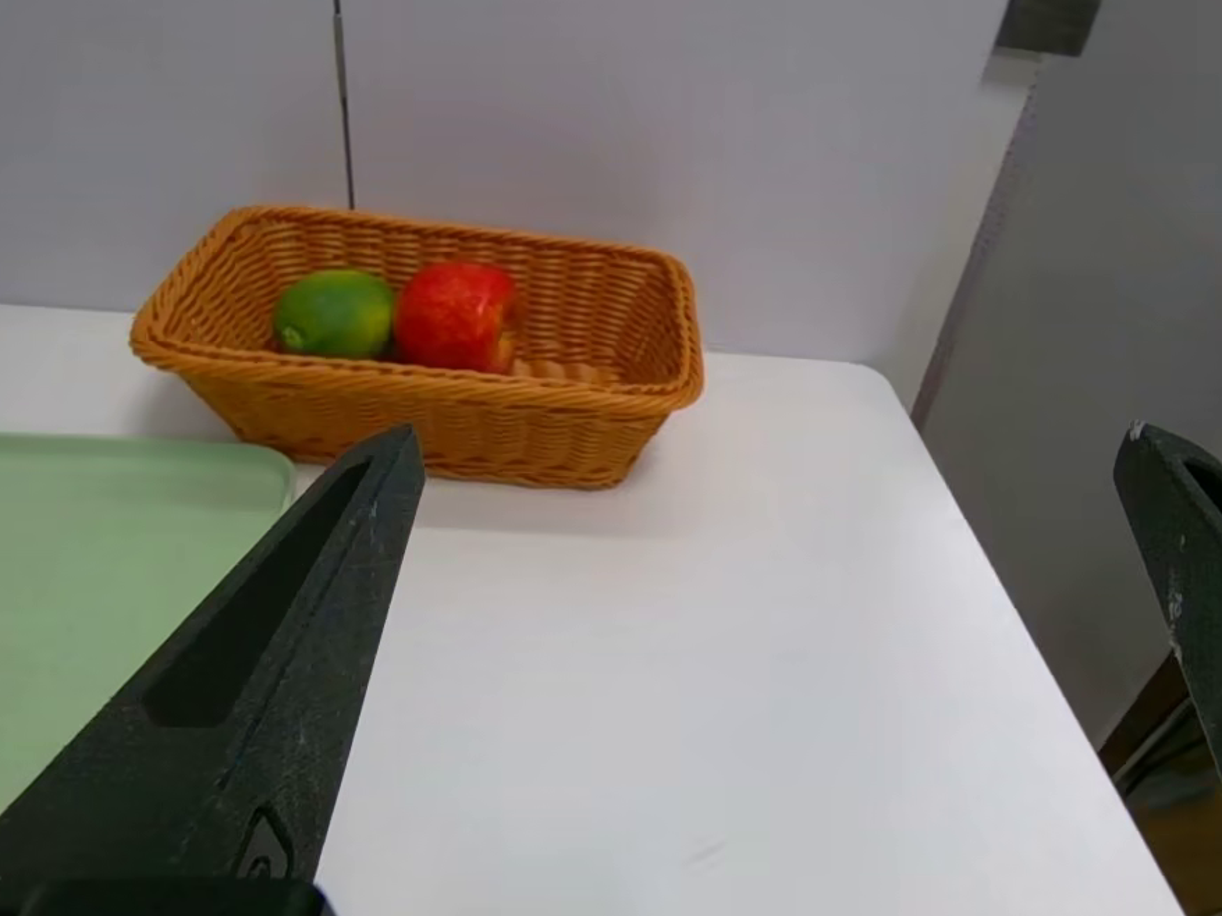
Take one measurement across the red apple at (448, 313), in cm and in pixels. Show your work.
Real size ≈ 6.7 cm
Opposite edges: (397, 307), (510, 322)
Size in pixels = √((510 - 397)² + (322 - 307)²) = 114 px
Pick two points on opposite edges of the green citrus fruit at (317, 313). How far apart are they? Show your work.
Real size ≈ 6.7 cm
Opposite edges: (274, 313), (393, 313)
Size in pixels = 393 - 274 = 119 px
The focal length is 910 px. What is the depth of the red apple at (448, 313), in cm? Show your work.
Depth = focal length · real size / size in pixels = 910 · 6.7 / 114 = 53.5 cm
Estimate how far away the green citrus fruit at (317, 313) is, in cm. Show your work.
Depth = focal length · real size / size in pixels = 910 · 6.7 / 119 = 51.2 cm
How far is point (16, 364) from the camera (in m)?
0.54
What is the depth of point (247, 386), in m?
0.45
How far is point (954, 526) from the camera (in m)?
0.57
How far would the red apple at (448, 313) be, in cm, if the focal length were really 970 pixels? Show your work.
Depth = focal length · real size / size in pixels = 970 · 6.7 / 114 = 57.0 cm
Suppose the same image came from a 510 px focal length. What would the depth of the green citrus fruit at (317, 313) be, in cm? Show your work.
Depth = focal length · real size / size in pixels = 510 · 6.7 / 119 = 28.7 cm
